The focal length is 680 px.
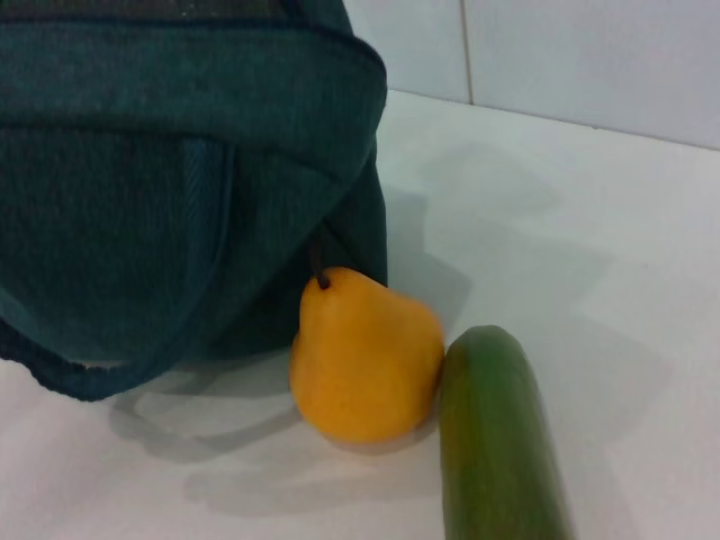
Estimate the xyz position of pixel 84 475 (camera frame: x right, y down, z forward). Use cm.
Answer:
(-12.8, 9.2, 31.2)

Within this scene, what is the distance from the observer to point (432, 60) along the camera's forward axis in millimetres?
548

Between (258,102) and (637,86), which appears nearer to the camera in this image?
(258,102)

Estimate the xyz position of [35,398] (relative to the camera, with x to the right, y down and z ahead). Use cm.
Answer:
(-17.3, 6.6, 35.8)

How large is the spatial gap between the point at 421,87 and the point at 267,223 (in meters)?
0.369

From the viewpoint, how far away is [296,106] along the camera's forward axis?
0.232 metres

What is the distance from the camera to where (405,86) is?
588mm

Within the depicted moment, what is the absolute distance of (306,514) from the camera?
0.903 feet

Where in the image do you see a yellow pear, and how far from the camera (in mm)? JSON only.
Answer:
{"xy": [366, 360], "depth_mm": 278}

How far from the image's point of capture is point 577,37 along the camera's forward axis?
0.451m

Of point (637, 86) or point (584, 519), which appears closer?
point (584, 519)

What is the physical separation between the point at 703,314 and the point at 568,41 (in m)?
0.219

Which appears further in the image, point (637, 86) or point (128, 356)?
point (637, 86)

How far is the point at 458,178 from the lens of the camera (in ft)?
1.532

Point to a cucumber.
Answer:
(495, 440)

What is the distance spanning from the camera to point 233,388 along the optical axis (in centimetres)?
34.1

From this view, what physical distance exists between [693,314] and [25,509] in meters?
0.318

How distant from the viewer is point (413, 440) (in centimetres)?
29.6

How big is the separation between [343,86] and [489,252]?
0.179 metres
